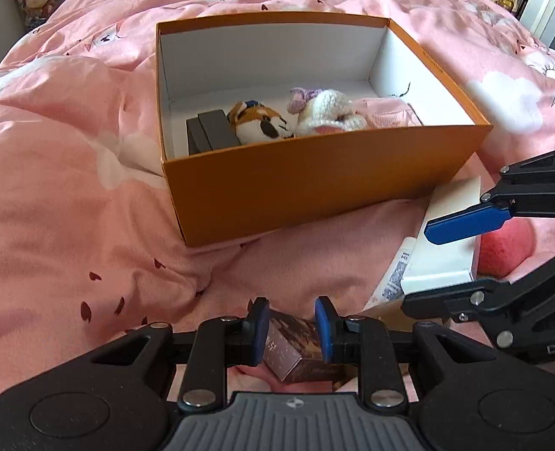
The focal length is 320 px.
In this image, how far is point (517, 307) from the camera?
10.3 centimetres

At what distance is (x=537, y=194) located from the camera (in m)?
0.133

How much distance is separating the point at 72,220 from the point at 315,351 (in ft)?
0.723

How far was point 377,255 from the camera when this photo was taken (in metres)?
0.292

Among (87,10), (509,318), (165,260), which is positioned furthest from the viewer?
(87,10)

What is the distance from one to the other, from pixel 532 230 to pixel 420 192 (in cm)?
13.2

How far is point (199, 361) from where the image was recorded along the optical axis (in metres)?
0.076

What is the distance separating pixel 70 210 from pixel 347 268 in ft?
0.827

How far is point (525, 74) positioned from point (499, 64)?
1.64 inches

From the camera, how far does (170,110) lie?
1.198 ft

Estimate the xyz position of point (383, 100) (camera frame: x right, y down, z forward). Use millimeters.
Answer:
(127, -152, 352)

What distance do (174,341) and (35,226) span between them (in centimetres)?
18.0

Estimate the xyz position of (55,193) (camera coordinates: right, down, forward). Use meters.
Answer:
(-0.186, -0.027, 0.220)

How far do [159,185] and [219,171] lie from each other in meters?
0.134

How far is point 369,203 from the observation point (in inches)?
12.34

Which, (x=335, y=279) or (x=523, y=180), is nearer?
(x=523, y=180)

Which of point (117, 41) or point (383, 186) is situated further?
point (117, 41)

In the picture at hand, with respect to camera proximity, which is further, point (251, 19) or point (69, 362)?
point (251, 19)

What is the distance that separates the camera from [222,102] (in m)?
0.379

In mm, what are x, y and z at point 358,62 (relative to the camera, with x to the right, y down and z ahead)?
(113, -234, 406)

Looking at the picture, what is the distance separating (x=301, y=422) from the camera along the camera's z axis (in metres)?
0.051

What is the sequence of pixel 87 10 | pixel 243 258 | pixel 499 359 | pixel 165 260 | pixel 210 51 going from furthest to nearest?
pixel 87 10 → pixel 210 51 → pixel 243 258 → pixel 165 260 → pixel 499 359

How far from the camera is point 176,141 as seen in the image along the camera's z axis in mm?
339
